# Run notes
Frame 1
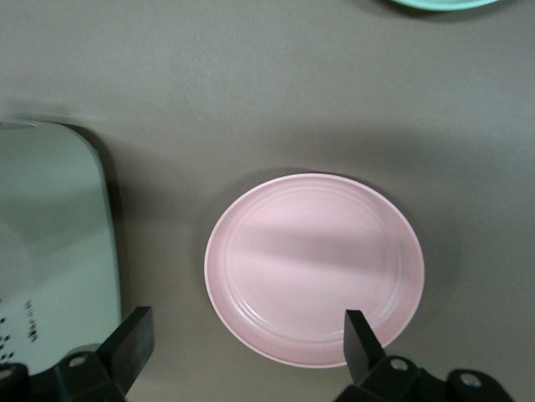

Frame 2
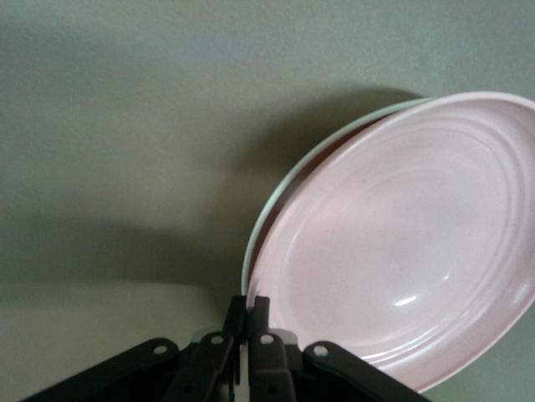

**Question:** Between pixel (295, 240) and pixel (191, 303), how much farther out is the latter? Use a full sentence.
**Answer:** Pixel (191, 303) sits deeper in the scene than pixel (295, 240), by 4.1 centimetres.

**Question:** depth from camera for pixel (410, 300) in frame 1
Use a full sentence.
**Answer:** Measured from the camera, pixel (410, 300) in frame 1 is 29.8 centimetres away.

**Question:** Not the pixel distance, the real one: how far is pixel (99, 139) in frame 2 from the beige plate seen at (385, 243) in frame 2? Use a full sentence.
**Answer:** distance from pixel (99, 139) in frame 2 to the beige plate seen at (385, 243) in frame 2 is roughly 15.0 centimetres

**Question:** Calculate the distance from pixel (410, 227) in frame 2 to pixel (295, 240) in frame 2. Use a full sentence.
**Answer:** Pixel (410, 227) in frame 2 and pixel (295, 240) in frame 2 sit about 6.2 centimetres from each other.

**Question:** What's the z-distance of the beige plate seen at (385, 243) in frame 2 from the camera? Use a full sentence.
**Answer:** The scene depth at the beige plate seen at (385, 243) in frame 2 is 16.9 centimetres.

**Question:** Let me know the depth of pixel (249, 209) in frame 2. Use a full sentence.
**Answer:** From where the picture was taken, pixel (249, 209) in frame 2 is about 17.9 centimetres away.

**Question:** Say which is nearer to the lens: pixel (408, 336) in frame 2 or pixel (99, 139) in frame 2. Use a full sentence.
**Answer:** Of pixel (408, 336) in frame 2 and pixel (99, 139) in frame 2, the lower depth value goes to pixel (99, 139) in frame 2.

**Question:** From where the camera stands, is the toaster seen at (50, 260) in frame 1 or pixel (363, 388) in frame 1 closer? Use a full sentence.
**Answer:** Of the toaster seen at (50, 260) in frame 1 and pixel (363, 388) in frame 1, the camera is closer to pixel (363, 388) in frame 1.

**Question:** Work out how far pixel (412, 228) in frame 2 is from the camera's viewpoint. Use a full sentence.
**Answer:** The z-distance from the camera to pixel (412, 228) in frame 2 is 16.8 centimetres.

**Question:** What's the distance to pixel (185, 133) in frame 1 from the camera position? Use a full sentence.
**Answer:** The distance from the camera to pixel (185, 133) in frame 1 is 29.4 centimetres.

